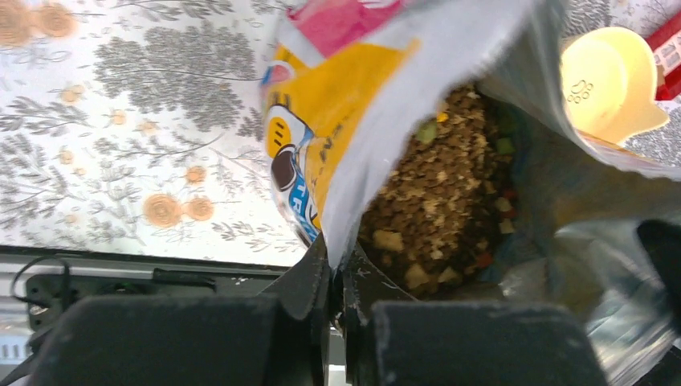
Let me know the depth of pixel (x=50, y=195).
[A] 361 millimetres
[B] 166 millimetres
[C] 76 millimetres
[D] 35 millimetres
A
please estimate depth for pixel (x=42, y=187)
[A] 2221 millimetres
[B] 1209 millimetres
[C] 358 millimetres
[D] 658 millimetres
C
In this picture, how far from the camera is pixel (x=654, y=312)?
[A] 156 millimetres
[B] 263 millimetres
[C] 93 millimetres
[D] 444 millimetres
A
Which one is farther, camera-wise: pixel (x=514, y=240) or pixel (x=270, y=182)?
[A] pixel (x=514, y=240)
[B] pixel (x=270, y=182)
B
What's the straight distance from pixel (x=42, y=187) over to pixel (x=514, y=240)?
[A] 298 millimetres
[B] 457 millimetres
B
